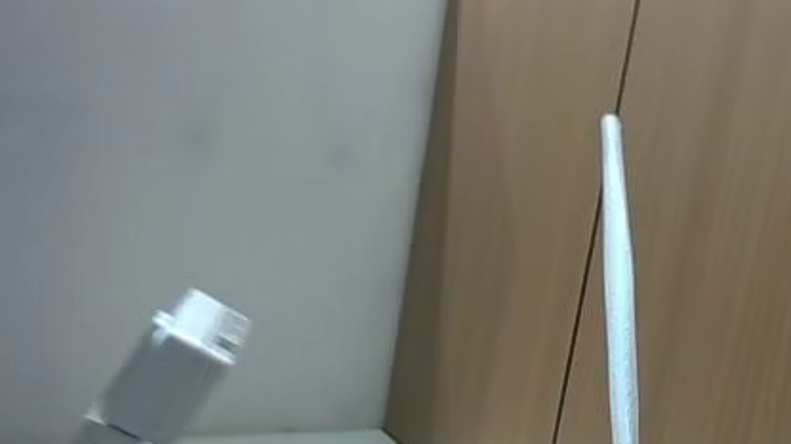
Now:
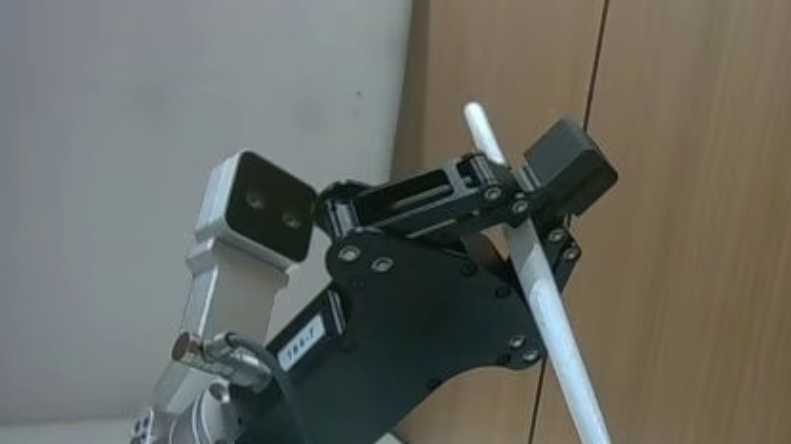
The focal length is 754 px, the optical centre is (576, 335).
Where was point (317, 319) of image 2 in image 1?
moved
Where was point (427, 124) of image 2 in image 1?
[453, 161]
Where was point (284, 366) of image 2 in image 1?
moved
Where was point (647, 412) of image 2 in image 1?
[663, 440]
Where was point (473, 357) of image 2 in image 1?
moved
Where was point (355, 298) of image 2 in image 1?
moved
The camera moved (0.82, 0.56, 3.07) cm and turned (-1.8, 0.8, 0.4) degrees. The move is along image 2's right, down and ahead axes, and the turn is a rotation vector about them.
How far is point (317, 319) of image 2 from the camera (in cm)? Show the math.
Same point in image 1: it moved, so can't triangulate
Depth ≈ 23.5 cm
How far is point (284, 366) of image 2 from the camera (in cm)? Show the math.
Same point in image 1: it moved, so can't triangulate
Depth ≈ 23.9 cm
